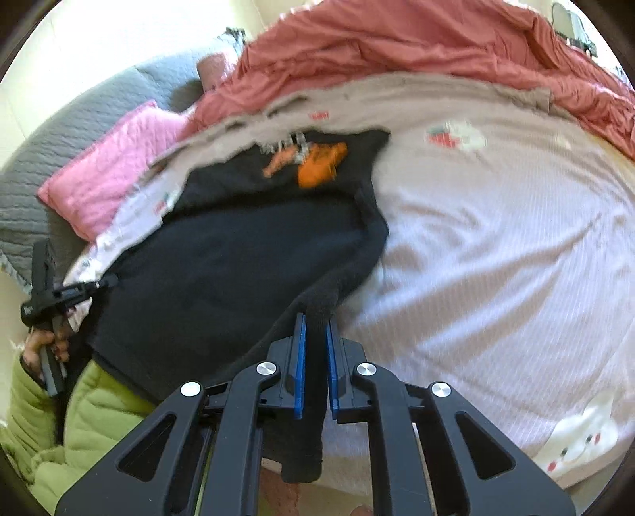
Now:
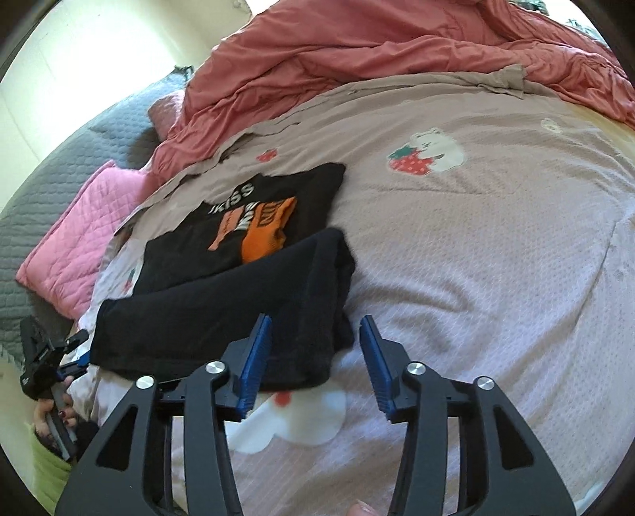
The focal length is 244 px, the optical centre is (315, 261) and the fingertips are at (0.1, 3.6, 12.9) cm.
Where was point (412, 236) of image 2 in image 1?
[438, 182]
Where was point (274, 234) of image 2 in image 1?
[329, 168]
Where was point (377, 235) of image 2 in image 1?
[411, 179]
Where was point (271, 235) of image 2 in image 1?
[326, 168]
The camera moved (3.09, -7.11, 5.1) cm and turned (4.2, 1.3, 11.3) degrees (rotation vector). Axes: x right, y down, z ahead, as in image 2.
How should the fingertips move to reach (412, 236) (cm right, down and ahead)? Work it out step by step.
Match in image 1: (438, 182)
Lens distortion: too large to triangulate
Estimated depth ≈ 18.7 cm
Right of the camera ≈ 7.9 cm
Down from the camera ≈ -2.0 cm
Offset = (right, down, depth) − fingertips = (7.9, -2.0, 18.7) − (0.1, 3.6, 12.9) = (7.8, -5.6, 5.8) cm
Is that point where the fingertips would close? no
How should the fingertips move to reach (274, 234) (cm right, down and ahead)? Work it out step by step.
Match in image 1: (329, 168)
Lens distortion: too large to triangulate
Estimated depth ≈ 25.1 cm
Right of the camera = (x − centre x) × depth ÷ focal length = (274 − 315) × 25.1 ÷ 244 = -4.2 cm
Down from the camera = (y − centre y) × depth ÷ focal length = (234 − 261) × 25.1 ÷ 244 = -2.8 cm
Offset = (right, down, depth) − fingertips = (-4.2, -2.8, 25.1) − (0.1, 3.6, 12.9) = (-4.3, -6.4, 12.2) cm
Is that point where the fingertips would close? no
